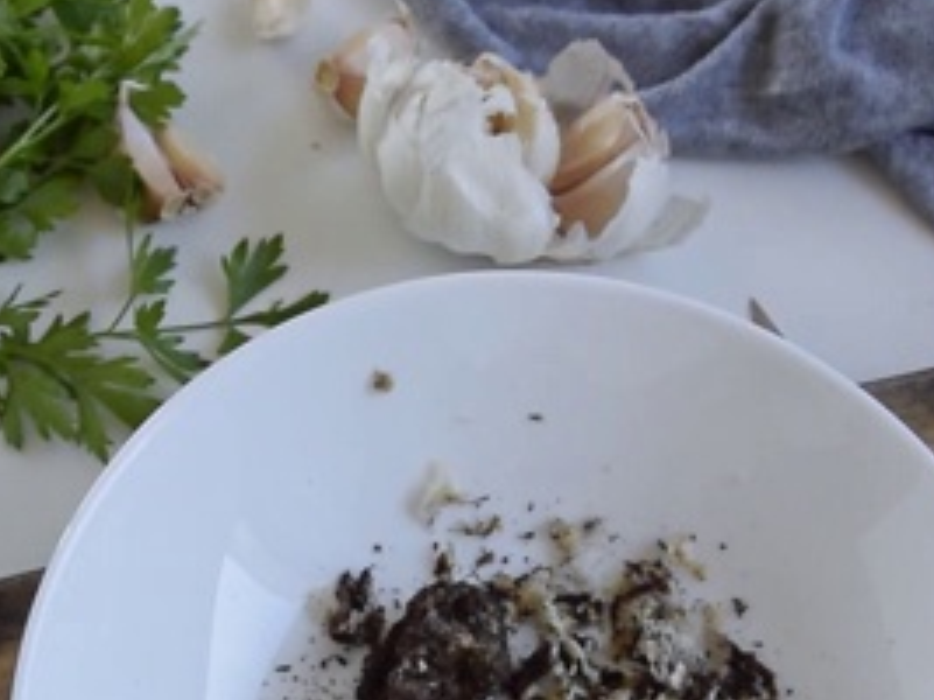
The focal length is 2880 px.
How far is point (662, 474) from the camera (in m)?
0.531
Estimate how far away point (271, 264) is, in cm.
55.8
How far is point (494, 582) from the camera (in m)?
0.524
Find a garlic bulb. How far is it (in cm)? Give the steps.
Location: (512, 152)
Edge pixels: (320, 85), (701, 218)
Apparent size = √((701 − 320)² + (218 − 85)²) = 404 px
Real size ≈ 7.8 cm
Distance = focal length × real size ÷ apparent size = 2880 × 7.8 ÷ 404 = 55.6 cm
